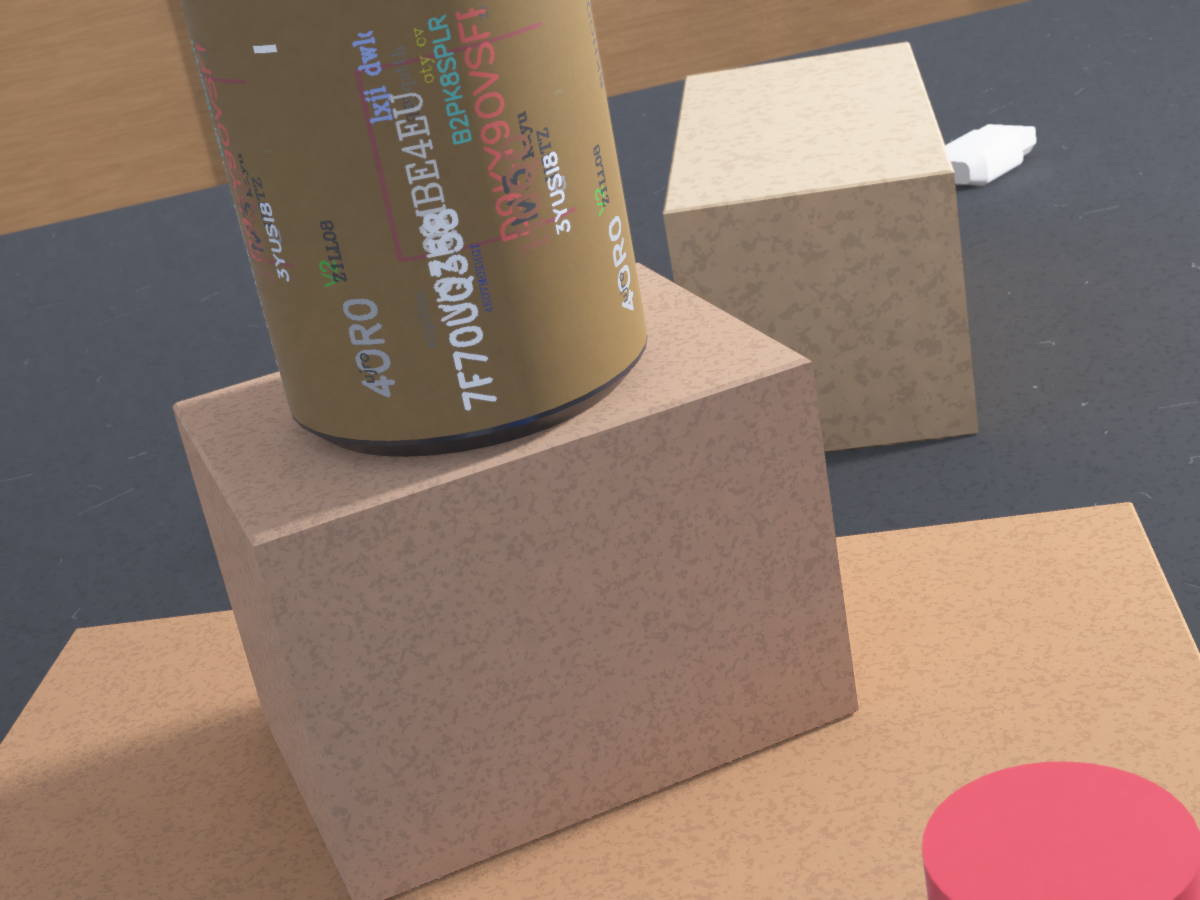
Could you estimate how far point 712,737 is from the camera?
32.6cm

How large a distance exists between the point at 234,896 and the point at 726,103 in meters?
0.38

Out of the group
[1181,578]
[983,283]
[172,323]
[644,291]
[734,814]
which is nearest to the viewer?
[734,814]

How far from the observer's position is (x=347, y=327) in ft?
0.94

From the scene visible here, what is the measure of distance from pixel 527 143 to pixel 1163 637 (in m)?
0.16

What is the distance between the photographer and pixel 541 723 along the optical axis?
1.020 ft

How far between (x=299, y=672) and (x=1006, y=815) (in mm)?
130

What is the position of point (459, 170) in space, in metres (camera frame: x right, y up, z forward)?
(-0.022, 0.043, 0.274)

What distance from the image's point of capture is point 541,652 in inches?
12.06

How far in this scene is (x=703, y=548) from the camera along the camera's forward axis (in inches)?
12.29

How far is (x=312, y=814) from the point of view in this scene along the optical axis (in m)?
0.34

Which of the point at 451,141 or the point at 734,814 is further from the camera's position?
the point at 734,814

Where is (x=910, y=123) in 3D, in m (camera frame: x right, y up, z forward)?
(0.098, 0.103, 0.560)

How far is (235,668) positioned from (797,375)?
15.9cm

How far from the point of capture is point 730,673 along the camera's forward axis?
32.3cm

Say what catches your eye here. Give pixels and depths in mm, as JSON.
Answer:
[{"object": "plug", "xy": [989, 153], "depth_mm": 758}]

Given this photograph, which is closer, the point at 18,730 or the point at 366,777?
the point at 366,777

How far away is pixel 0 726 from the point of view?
0.48 m
